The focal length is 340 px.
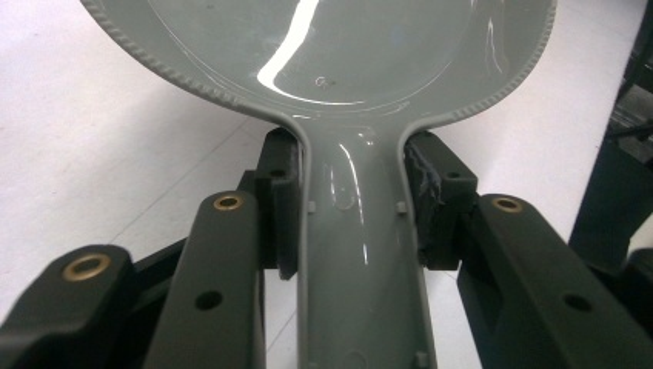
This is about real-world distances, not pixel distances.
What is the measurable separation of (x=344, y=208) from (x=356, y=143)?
2.1 centimetres

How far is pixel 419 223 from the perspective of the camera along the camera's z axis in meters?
0.09

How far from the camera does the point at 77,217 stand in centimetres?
16.5

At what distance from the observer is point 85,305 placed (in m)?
0.05

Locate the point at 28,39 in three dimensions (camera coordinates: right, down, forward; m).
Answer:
(-0.188, -0.092, 0.210)

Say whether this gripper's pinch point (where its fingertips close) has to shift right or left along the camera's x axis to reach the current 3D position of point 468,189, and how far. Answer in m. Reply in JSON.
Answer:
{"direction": "right", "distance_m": 0.029}

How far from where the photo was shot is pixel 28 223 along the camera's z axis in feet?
0.53

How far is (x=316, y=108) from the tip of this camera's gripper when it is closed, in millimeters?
25

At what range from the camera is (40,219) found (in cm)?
16.2

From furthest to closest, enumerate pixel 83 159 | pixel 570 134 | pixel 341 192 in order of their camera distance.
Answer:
pixel 570 134, pixel 83 159, pixel 341 192

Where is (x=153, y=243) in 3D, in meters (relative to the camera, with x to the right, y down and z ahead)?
(-0.086, 0.029, 0.165)

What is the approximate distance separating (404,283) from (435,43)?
3.98 inches

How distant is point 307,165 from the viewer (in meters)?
0.09

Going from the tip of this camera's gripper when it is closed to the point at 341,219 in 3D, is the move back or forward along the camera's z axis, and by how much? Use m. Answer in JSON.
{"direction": "back", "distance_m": 0.019}

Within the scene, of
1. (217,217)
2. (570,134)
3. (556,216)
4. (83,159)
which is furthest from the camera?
(570,134)

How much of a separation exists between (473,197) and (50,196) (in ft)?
0.64

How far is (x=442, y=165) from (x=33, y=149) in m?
0.21

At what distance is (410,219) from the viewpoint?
88mm

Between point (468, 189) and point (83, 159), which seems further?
point (83, 159)

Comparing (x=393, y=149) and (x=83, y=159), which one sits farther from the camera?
(x=83, y=159)

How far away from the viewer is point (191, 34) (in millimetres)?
116

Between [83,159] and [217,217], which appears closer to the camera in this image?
[217,217]

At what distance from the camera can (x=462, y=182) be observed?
7.7 centimetres

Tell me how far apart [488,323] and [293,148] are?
2.51 inches

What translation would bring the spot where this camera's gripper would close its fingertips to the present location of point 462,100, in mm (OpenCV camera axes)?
(40, -23, 3)

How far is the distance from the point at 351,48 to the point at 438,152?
6.2 cm

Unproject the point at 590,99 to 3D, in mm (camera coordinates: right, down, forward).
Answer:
(206, -67, 259)
